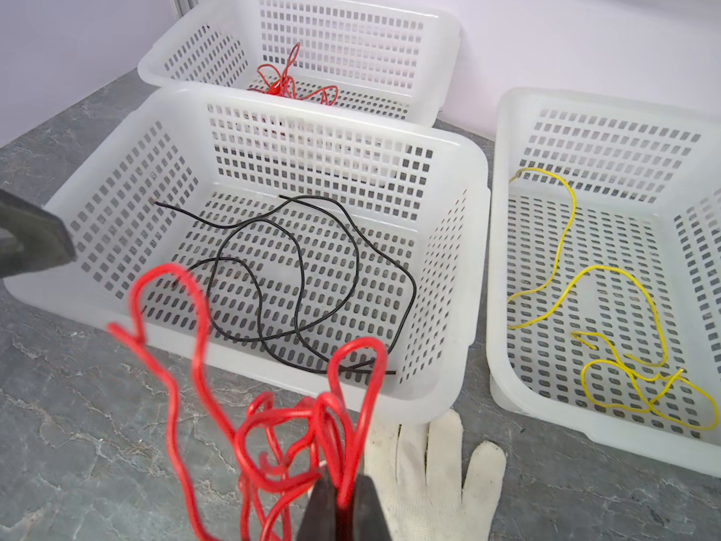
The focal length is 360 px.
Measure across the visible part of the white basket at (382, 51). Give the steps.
True span ≈ 35.8 cm
Edge pixels: (169, 29), (452, 71)
Apparent span = √((452 - 169)² + (71 - 29)²) = 286 px
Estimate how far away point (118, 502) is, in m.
0.285
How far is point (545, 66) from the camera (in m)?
0.462
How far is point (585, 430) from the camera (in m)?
0.216
